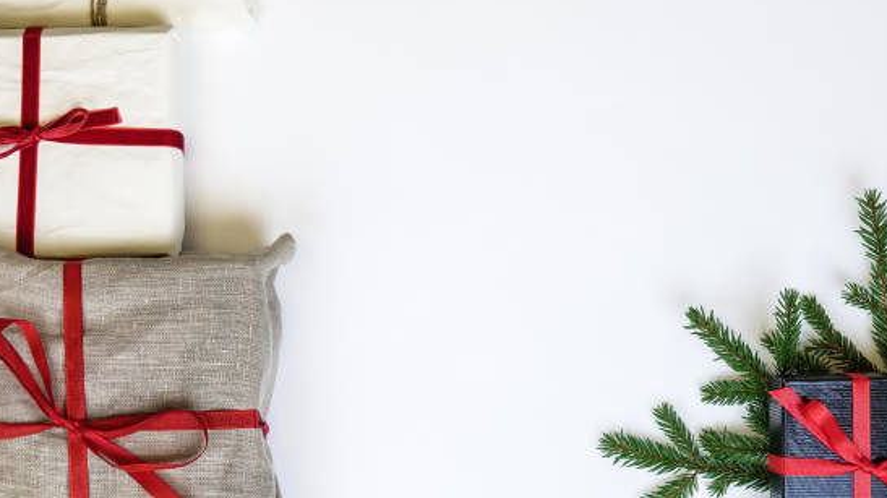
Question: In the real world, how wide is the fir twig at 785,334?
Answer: That'd be about 0.021 m.

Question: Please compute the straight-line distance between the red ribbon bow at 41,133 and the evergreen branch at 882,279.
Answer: Looks like 0.517 m.

